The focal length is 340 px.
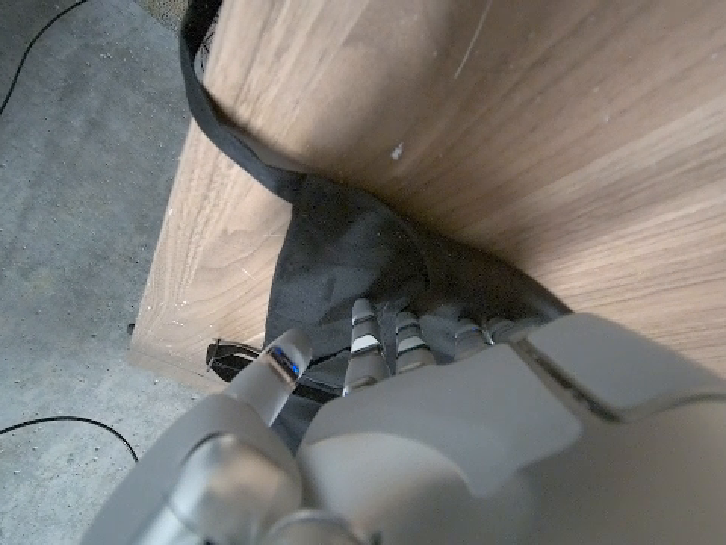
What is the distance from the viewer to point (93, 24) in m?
0.955

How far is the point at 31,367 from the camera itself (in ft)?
2.327

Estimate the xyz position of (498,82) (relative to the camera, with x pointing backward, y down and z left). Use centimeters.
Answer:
(-9.5, -4.9, -3.8)

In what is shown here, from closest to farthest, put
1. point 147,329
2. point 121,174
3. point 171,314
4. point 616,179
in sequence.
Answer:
point 616,179
point 171,314
point 147,329
point 121,174

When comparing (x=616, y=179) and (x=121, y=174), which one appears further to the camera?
(x=121, y=174)

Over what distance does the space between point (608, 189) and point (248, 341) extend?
1.140 feet

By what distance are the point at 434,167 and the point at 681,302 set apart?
126 mm

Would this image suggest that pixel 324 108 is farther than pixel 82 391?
No

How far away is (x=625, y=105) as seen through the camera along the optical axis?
0.299 ft

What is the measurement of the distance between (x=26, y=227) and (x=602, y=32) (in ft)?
3.495

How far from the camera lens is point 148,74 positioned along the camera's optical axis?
39.84 inches

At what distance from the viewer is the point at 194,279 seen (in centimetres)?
26.8

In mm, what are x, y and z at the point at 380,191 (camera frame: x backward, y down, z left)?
(-139, -30, -7)

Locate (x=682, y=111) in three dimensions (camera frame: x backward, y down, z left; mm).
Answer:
(-89, -39, -84)

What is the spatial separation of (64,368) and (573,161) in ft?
3.233

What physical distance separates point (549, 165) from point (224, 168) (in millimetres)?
131

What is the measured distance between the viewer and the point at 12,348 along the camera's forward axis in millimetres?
701

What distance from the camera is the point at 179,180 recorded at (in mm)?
170

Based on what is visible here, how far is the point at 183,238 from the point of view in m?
0.217

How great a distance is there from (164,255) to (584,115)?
25.9cm

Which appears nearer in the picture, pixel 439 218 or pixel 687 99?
pixel 687 99

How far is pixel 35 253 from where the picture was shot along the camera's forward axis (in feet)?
2.502

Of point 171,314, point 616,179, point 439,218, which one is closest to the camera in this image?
point 616,179
